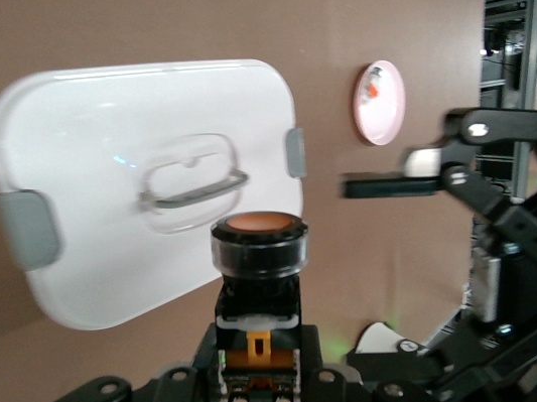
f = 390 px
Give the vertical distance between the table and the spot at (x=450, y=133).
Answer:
44.3cm.
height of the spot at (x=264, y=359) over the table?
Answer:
42.7cm.
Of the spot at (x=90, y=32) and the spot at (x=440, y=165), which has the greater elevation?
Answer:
The spot at (x=440, y=165).
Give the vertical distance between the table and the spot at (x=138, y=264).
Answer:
15.4cm.
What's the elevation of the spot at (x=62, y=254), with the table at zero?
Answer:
15.5cm.
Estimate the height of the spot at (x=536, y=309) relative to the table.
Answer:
47.7cm.
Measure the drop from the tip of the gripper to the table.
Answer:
40.2cm.
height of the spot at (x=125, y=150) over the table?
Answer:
15.4cm.
